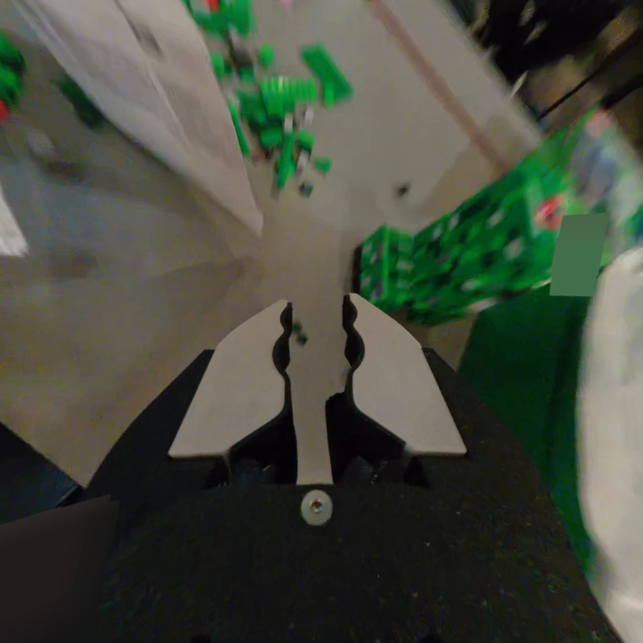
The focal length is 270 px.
Measured from the camera, the farther of pixel [120, 114] and pixel [351, 461] is pixel [351, 461].
In camera coordinates, pixel [630, 206] has a depth of 37.0 centimetres.
Depth-wise, of pixel [373, 93] and pixel [463, 254], the nearer is pixel [463, 254].
Between pixel [468, 148] and pixel [397, 144], the object deeper in the scene is pixel [468, 148].
In the real scene, pixel [373, 93] and pixel [351, 461] are separated by 41.7 centimetres, point to point.
The actual distance between pixel [397, 144] and pixel [630, 206] is close to 33.7 centimetres.
